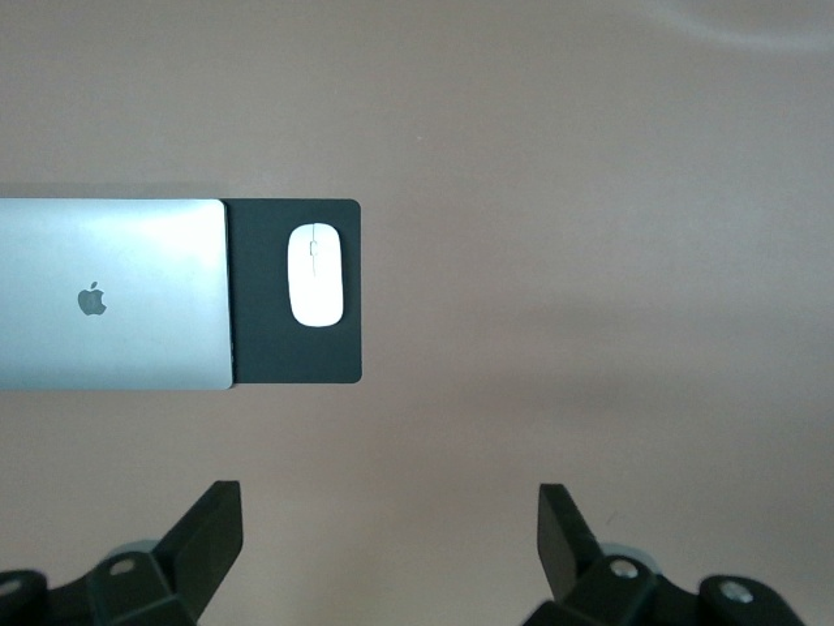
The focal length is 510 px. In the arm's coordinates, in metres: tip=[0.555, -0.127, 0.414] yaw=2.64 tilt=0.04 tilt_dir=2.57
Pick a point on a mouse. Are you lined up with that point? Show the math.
Mouse: pixel (314, 248)
Where the gripper would land: (399, 340)
Error right in the image: about -0.091 m
Error up in the image: about 0.105 m
Image right, in the arm's axes = (cos(yaw), sin(yaw)) = (cos(2.64), sin(2.64)) = (-0.877, 0.481)
Image up, in the arm's axes = (-sin(yaw), cos(yaw)) = (-0.481, -0.877)
Move = error right * image right + error up * image up = -0.091 * (-0.877, 0.481) + 0.105 * (-0.481, -0.877) = (0.029, -0.136) m
Goal = tip + move = (0.555, -0.127) + (0.029, -0.136) = (0.584, -0.263) m
Distance to move = sqrt(0.029^2 + (-0.136)^2) = 0.139 m
Lined up (within 0.02 m)? 0.139 >= 0.02, so no
